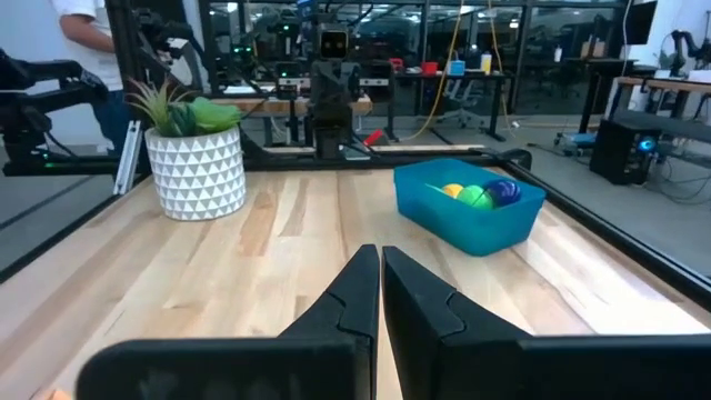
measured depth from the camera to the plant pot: 49.7 cm.
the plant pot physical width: 12.2 cm.
